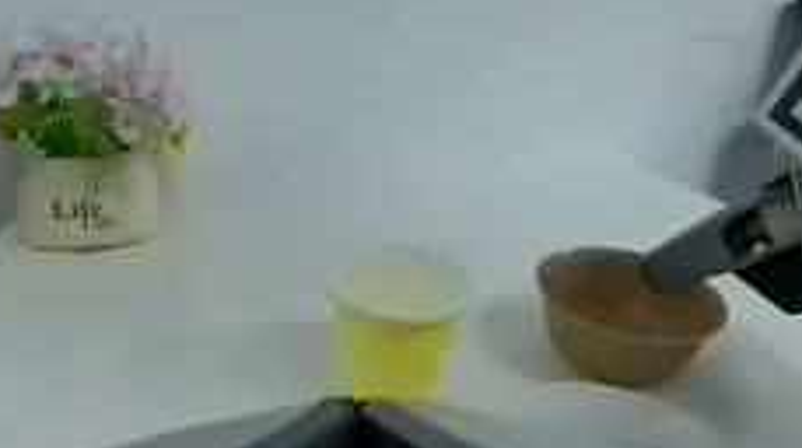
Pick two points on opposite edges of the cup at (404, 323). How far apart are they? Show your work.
Physical size ≈ 5.5 cm
Edge pixels: (334, 323), (457, 323)
Size in the image = 457 - 334 = 123 px
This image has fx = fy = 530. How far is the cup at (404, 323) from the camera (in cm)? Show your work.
Distance from the camera = focal length * physical size / size in the image = 530 * 5.5 / 123 = 23.7 cm
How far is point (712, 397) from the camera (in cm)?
25.7
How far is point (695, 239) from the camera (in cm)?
26.6
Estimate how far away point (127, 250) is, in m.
0.419
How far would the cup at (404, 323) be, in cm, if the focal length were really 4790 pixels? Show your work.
Distance from the camera = focal length * physical size / size in the image = 4790 * 5.5 / 123 = 214.2 cm
